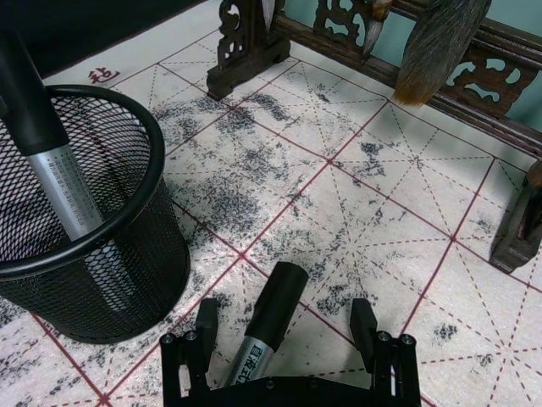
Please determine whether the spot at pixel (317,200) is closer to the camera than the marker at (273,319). No.
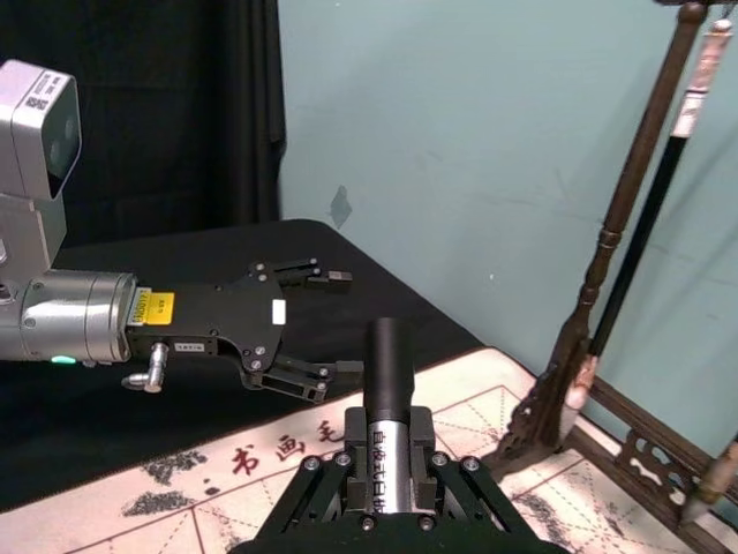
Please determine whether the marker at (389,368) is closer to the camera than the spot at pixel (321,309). Yes.
